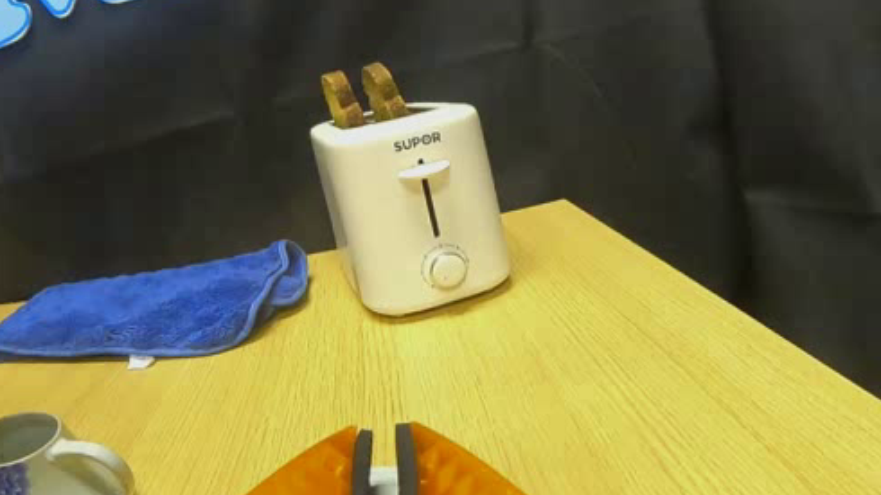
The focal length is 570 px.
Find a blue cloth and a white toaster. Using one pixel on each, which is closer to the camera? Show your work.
Blue cloth: at (175, 310), depth ≈ 46.7 cm
White toaster: at (400, 166), depth ≈ 40.6 cm
Comparison: 40.6 < 46.7
Closer: white toaster
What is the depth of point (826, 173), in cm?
40.6
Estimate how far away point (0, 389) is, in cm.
40.5
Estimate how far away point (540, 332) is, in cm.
35.5
